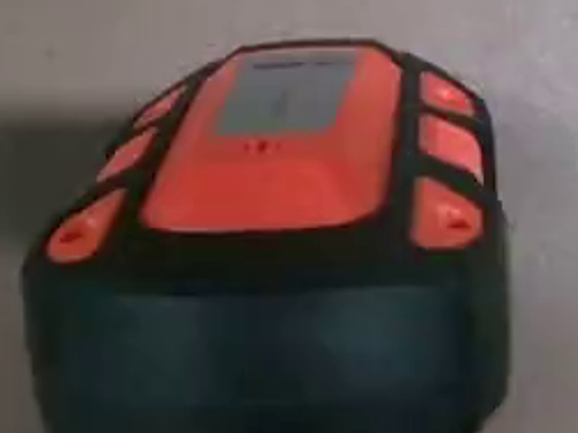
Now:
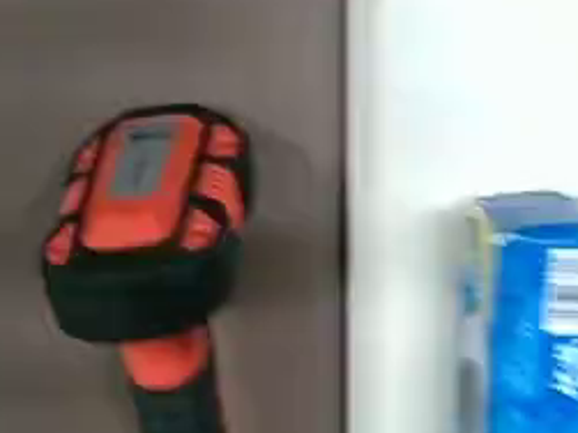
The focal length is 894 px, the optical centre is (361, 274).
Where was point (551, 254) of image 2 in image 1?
out of view
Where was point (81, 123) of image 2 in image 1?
[151, 70]
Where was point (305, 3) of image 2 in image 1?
out of view
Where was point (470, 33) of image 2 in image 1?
out of view
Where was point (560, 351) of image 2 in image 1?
out of view
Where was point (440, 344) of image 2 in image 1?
out of view
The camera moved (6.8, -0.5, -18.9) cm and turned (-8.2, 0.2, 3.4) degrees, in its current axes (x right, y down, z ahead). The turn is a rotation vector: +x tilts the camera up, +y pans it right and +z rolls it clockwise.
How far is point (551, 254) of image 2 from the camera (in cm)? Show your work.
Same point in image 1: out of view, so can't triangulate
Depth: about 32.8 cm
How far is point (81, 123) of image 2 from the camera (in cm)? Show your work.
Same point in image 1: (151, 70)
Lens distortion: small
Corrected for the turn = (151, 70) rotated by (8.2, -0.2, -3.4) degrees = (122, -57)
Disparity in y = -57 - 123 = -180 px
Pixels from centre = -57 - 274 = -331 px
Depth = (focal length * move down - pixels from centre * move ahead) / disparity = (894 * (-0.5) - (-331) * (-18.9)) / (-180) = (-447 - 6255.9) / (-180) = -6702.9 / (-180) = 37.2 cm
